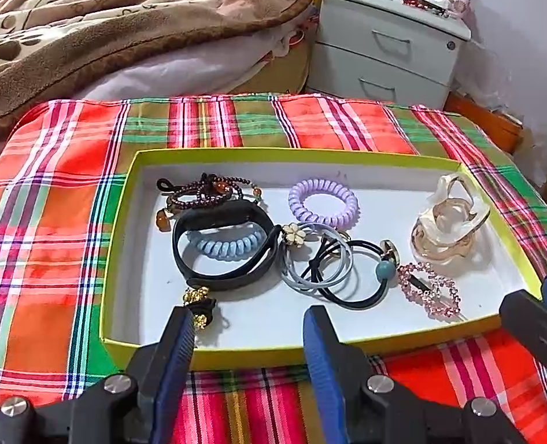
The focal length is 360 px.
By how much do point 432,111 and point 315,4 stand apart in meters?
0.61

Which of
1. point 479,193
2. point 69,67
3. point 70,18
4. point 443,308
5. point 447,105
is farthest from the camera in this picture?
point 447,105

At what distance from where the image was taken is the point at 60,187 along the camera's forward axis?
24.3cm

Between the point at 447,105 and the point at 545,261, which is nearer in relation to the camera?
the point at 545,261

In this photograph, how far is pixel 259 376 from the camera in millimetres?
171

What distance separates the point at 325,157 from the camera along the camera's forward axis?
270 millimetres

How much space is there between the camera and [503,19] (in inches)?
36.69

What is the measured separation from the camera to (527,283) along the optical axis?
0.21 m

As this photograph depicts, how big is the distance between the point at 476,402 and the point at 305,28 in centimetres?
101.7

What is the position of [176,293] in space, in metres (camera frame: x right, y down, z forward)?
(-0.056, 0.042, 0.198)

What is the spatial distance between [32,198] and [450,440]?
0.29m

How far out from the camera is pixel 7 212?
0.21m

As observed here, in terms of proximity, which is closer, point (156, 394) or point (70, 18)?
point (156, 394)

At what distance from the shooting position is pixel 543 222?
303mm

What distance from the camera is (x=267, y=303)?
20.2cm

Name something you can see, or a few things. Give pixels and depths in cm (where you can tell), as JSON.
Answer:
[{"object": "beaded bracelet", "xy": [203, 189]}, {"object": "purple coil tie", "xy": [323, 203]}, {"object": "black band", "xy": [224, 246]}, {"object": "pink sparkly clip", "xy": [429, 289], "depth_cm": 22.2}, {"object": "grey nightstand", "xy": [385, 47], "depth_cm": 80.4}, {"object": "shallow yellow-rimmed tray", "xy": [137, 232], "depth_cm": 22.1}]

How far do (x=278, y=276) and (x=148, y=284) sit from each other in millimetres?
79

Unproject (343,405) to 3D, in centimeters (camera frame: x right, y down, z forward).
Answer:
(1.7, 4.2, 7.4)
